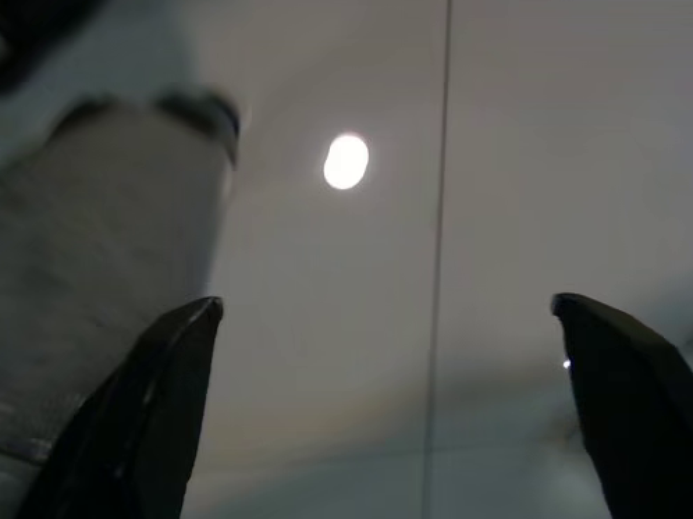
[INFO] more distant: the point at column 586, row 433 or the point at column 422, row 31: point at column 422, row 31
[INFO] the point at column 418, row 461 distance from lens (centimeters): 85.4
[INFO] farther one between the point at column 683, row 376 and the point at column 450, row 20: point at column 450, row 20
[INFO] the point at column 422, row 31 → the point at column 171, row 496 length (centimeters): 57.8
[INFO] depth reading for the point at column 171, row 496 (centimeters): 8.5
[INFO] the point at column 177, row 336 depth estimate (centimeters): 9.2
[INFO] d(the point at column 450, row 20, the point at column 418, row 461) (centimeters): 61.5
